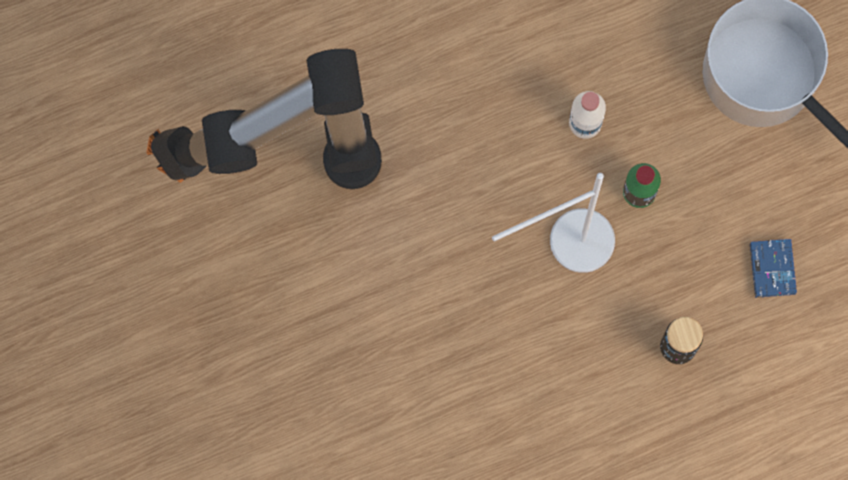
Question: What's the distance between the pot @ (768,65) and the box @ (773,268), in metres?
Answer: The real-world distance between the pot @ (768,65) and the box @ (773,268) is approximately 0.36 m.

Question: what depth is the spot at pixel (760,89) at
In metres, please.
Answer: Relative to the camera, the spot at pixel (760,89) sits at a depth of 4.35 m.

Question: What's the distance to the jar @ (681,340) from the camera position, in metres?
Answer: The depth of the jar @ (681,340) is 4.14 m.

